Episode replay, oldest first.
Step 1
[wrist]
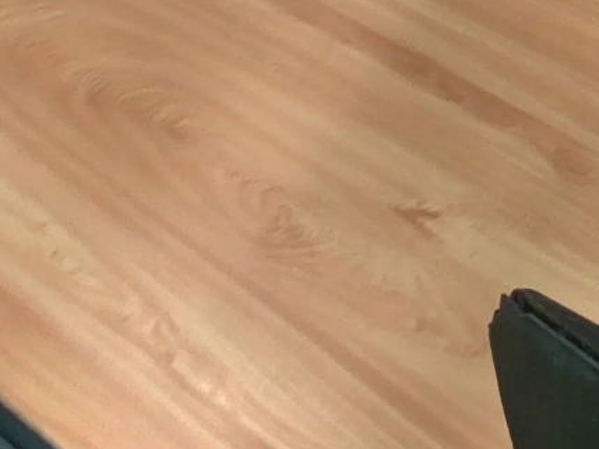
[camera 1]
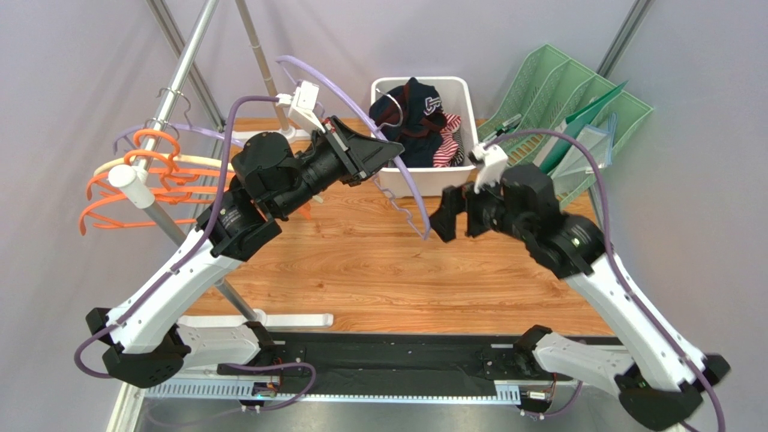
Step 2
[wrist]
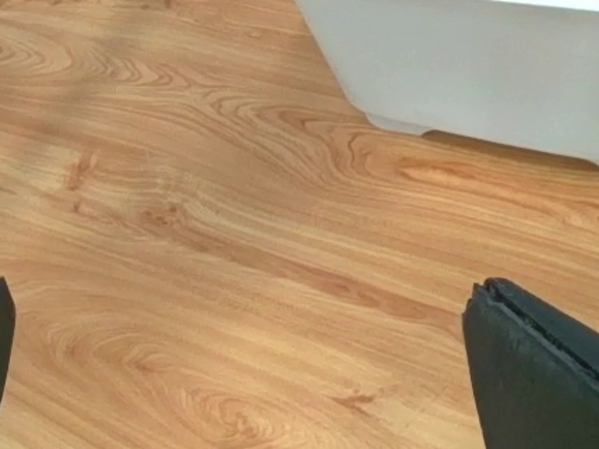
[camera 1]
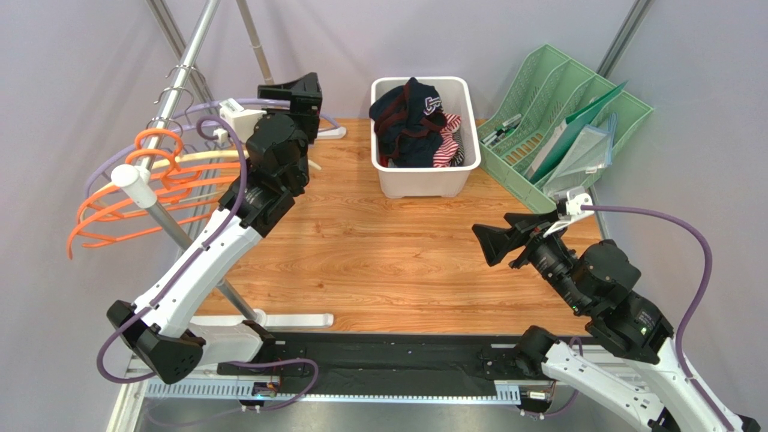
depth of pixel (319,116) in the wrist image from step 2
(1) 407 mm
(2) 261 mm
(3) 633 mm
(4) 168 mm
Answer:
(3)
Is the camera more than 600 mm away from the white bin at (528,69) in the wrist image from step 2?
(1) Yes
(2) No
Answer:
(2)
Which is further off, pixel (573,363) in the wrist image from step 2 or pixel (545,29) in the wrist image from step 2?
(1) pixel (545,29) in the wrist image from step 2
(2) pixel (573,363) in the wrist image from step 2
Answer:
(1)
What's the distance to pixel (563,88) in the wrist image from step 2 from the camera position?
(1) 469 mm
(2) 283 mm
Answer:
(1)
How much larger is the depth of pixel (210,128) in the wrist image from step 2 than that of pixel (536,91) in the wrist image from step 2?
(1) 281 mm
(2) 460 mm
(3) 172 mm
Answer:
(3)
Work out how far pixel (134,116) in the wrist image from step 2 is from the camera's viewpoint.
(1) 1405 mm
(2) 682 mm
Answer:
(2)
